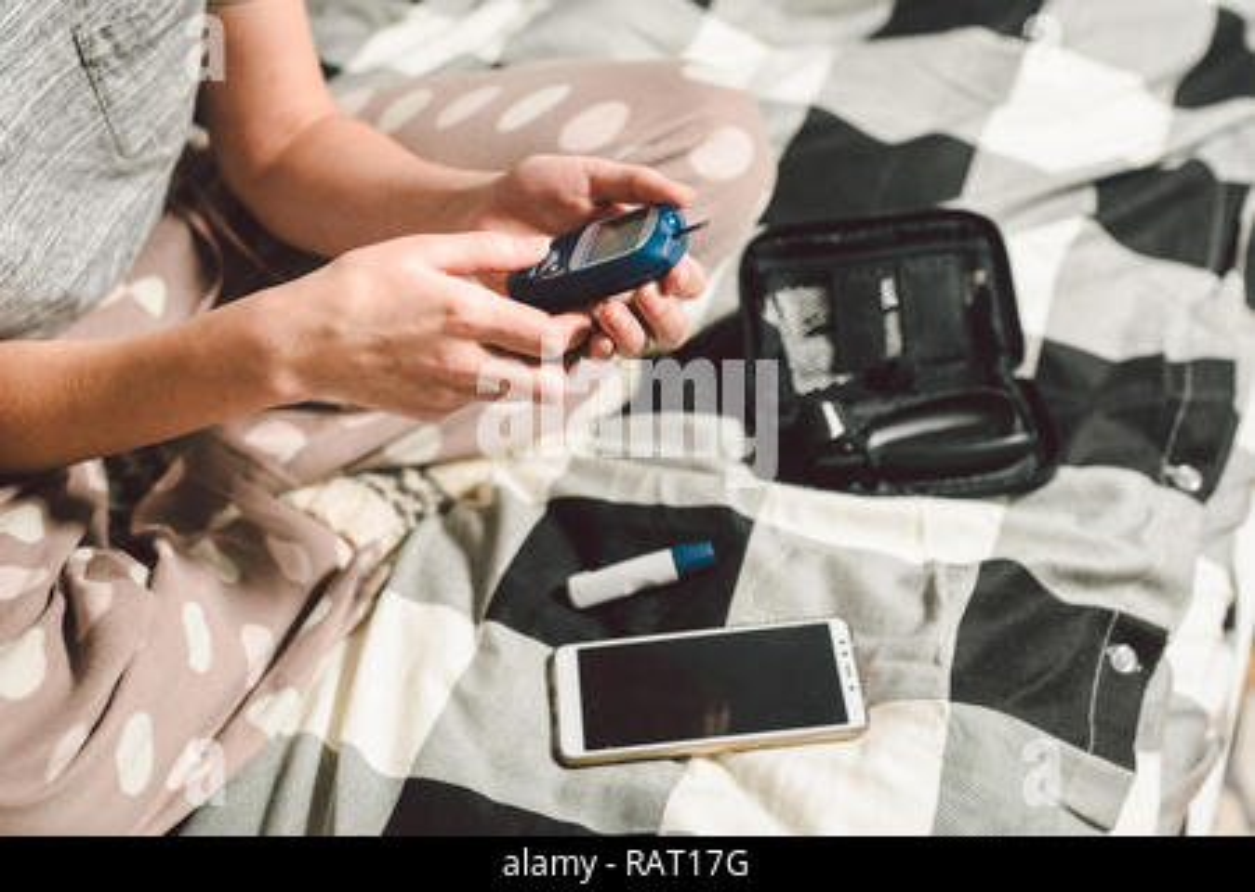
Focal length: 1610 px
Prompt: How long is the white smartphone seen at x=706, y=692 from one end to the other? I need it in inches. No need to be exact.
Response: approximately 6 in

Prompt: Report the depth value at the black zippered case. I need it in inches. No need to be exact.
Response: approximately 34 in

